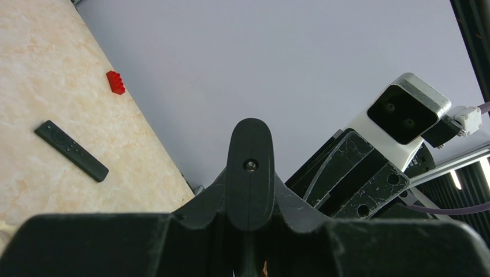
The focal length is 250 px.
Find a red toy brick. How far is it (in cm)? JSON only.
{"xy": [114, 79], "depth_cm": 70.8}
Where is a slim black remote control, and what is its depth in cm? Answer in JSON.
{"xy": [48, 131], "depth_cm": 45.7}
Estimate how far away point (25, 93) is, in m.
0.463
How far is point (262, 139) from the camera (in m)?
0.083
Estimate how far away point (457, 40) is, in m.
0.708
